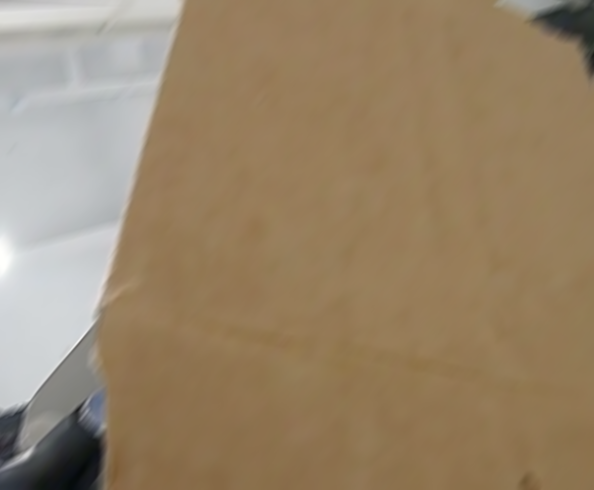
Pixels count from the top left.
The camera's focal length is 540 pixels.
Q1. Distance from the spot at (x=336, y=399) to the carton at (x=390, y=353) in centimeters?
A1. 0.9

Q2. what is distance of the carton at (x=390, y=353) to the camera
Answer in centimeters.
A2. 6.7

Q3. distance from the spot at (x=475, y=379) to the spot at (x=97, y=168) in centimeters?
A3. 313.2

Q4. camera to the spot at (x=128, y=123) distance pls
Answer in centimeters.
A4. 301.2

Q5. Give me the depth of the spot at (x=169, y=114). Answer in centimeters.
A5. 7.1

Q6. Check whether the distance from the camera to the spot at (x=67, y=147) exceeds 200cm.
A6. yes

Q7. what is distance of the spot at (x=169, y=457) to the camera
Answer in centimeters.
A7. 5.5

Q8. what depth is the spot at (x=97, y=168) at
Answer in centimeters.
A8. 293.3

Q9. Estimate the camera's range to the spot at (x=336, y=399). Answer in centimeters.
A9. 6.3

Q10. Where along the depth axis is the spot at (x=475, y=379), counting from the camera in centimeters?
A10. 6.9

